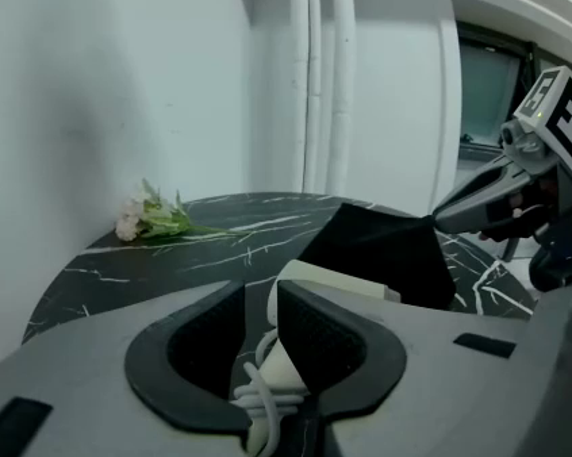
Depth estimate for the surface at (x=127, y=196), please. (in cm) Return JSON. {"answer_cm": 37}
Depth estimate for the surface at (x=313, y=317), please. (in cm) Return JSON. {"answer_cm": 9}
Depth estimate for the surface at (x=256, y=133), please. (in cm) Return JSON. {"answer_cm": 97}
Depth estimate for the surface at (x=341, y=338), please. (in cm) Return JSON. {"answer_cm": 8}
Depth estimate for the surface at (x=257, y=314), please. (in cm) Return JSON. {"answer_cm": 24}
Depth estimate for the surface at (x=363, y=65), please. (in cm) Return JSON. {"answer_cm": 76}
